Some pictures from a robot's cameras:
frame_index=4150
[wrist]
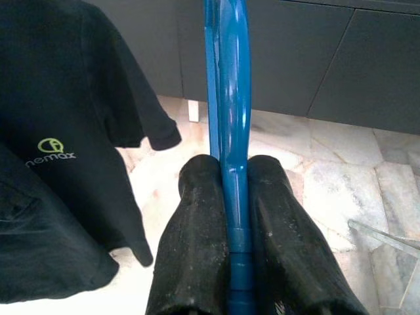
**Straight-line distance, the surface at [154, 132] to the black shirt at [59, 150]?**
11.7 centimeters.

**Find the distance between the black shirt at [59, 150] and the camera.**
31.8 centimeters.

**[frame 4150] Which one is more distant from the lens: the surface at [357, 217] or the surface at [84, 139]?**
The surface at [357, 217].

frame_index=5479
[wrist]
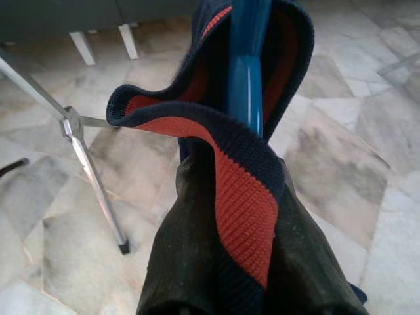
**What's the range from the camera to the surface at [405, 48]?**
109.9 centimeters.

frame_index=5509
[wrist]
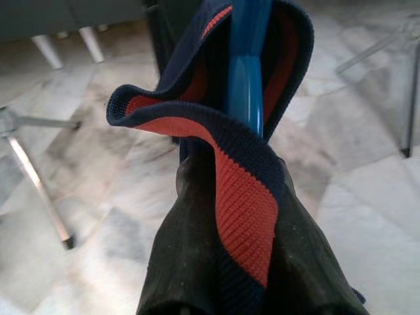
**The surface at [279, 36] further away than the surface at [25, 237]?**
Nope.

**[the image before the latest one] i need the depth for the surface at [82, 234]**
74.1 centimeters.

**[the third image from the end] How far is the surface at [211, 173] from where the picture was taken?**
8.3 centimeters.

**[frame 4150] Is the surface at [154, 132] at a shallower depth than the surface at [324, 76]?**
Yep.

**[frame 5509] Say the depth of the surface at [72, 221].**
78.1 centimeters.

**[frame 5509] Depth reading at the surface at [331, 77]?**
102.7 centimeters.

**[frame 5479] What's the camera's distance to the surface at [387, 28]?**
117.8 centimeters.

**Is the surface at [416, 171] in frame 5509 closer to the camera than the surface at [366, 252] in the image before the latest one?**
Nope.

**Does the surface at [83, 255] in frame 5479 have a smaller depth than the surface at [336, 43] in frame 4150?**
Nope.

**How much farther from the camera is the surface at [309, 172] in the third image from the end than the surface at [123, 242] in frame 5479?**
23.5 centimeters.

